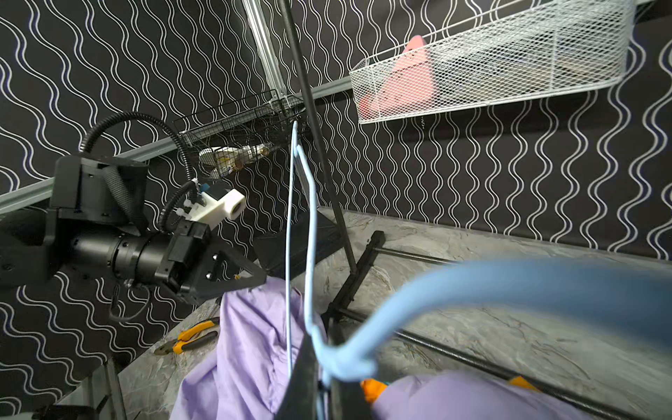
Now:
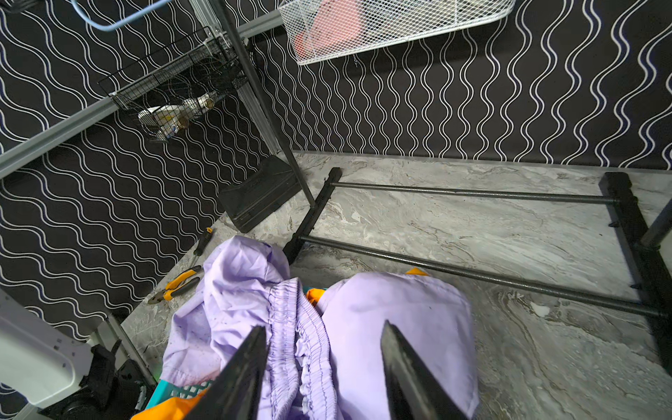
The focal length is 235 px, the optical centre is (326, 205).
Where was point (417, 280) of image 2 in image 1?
[537, 399]
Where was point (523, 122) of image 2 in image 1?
[621, 205]
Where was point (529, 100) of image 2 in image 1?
[628, 181]
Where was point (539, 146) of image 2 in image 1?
[646, 236]
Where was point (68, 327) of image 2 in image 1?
[64, 366]
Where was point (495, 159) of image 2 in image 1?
[582, 245]
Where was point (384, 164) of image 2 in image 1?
[437, 233]
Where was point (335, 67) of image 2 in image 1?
[391, 131]
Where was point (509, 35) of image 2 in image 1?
[599, 111]
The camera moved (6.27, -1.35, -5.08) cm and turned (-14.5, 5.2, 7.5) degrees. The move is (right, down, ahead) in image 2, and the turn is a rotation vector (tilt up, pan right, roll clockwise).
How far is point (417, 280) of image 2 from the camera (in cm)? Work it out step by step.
Match in image 1: (537, 399)
Lens distortion: small, but non-square pixels can throw off triangulation
Depth ≈ 30.5 cm
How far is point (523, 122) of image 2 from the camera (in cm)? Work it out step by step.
Match in image 1: (621, 205)
Lens distortion: small
Without the rotation = (621, 205) rotated by (14.5, -5.2, -7.5) degrees = (578, 112)
Parallax in x = 578 - 523 = 55 px
Pixels from centre = 578 - 326 = 252 px
Depth = (focal length · move right - pixels from centre · move ahead) / parallax = (235 · 6.27 - 252 · (-5.08)) / 55 = (1473.45 - (-1280.16)) / 55 = 2753.61 / 55 = 50.1 cm
